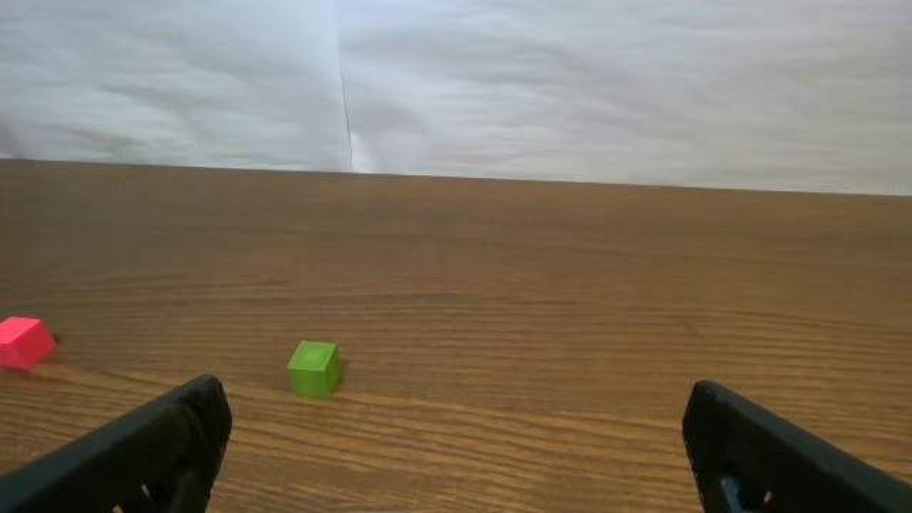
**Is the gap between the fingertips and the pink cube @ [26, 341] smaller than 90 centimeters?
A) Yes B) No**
A) Yes

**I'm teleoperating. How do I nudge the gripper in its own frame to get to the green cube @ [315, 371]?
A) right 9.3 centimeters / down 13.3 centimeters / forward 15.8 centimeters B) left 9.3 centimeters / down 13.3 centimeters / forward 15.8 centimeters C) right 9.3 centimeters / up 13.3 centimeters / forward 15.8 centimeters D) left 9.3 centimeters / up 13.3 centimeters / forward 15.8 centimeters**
B) left 9.3 centimeters / down 13.3 centimeters / forward 15.8 centimeters

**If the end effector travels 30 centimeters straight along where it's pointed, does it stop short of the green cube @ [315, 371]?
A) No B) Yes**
A) No

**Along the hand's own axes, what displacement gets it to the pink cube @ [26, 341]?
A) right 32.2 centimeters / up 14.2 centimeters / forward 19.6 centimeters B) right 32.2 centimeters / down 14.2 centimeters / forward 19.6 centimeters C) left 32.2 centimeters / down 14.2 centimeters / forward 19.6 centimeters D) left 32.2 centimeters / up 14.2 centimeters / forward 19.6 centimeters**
C) left 32.2 centimeters / down 14.2 centimeters / forward 19.6 centimeters

